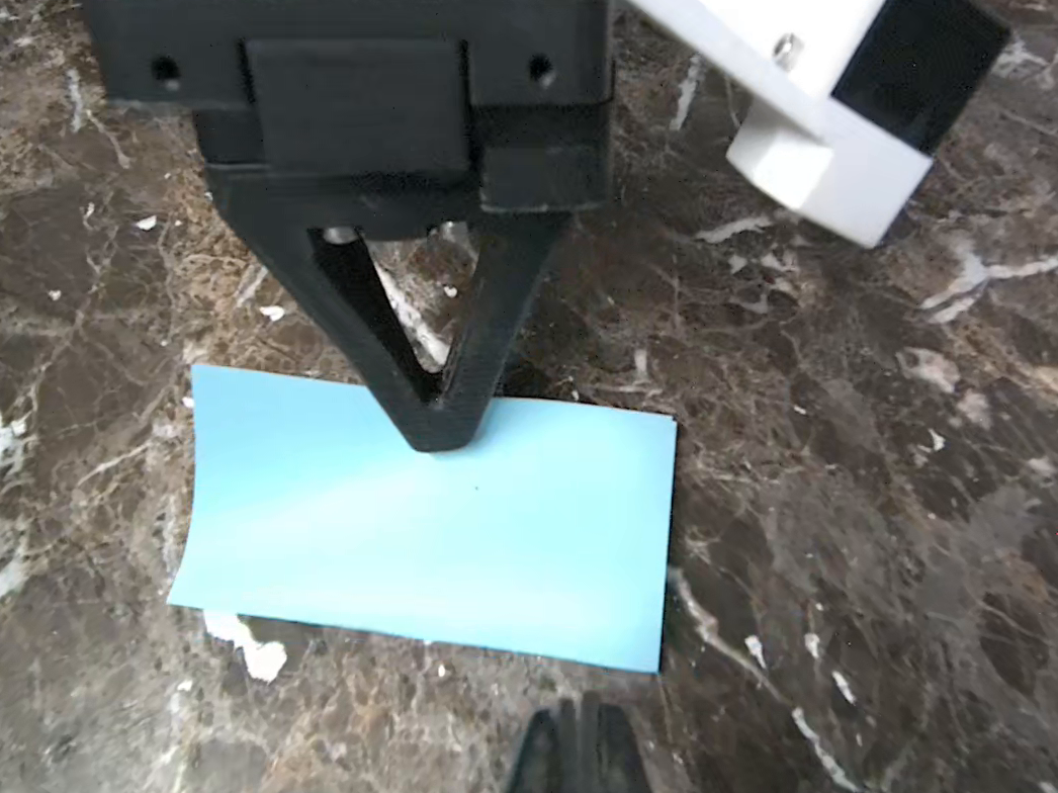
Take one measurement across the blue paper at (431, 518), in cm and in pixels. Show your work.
Actual span ≈ 11.5 cm
Opposite edges: (195, 494), (666, 543)
Span in the image = √((666 − 195)² + (543 − 494)²) = 474 px
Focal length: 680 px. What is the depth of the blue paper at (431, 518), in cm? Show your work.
Distance = focal length × actual span / span in the image = 680 × 11.5 / 474 = 16.5 cm
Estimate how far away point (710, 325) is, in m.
0.21
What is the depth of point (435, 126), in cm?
8.7
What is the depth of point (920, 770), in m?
0.14
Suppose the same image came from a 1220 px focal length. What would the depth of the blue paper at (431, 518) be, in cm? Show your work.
Distance = focal length × actual span / span in the image = 1220 × 11.5 / 474 = 29.6 cm
